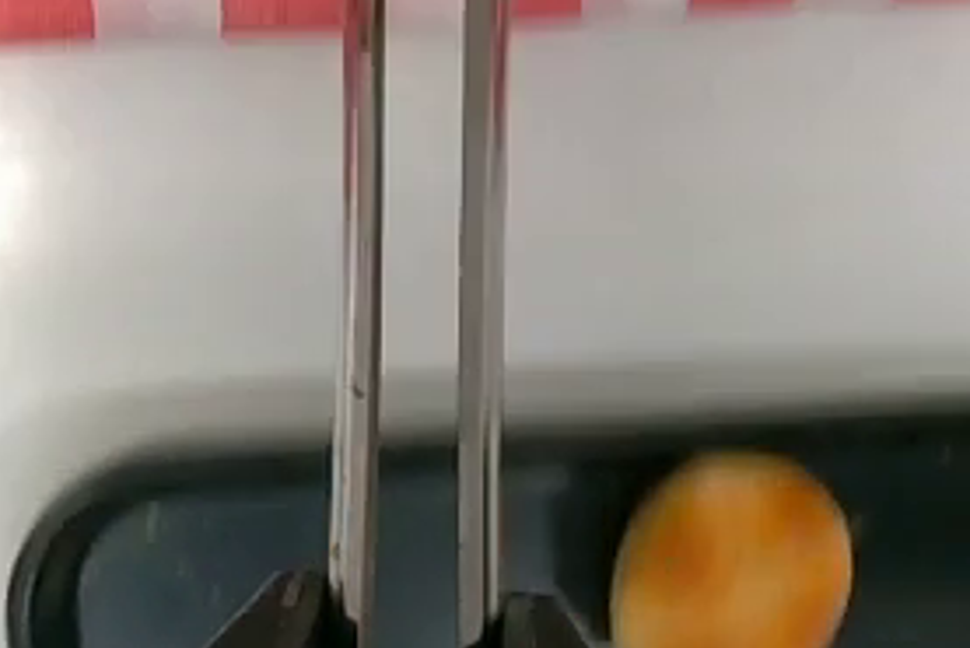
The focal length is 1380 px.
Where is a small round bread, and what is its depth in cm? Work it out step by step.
Pixel: (730, 586)
Endpoints: (619, 560), (847, 598)
Apparent span = sqrt((847 - 619)**2 + (598 - 560)**2) = 231 px
Physical span ~ 6.1 cm
Distance = focal length * physical span / apparent span = 1380 * 6.1 / 231 = 36.4 cm
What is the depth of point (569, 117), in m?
0.344
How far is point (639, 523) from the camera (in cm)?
35.2
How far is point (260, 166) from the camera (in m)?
0.327
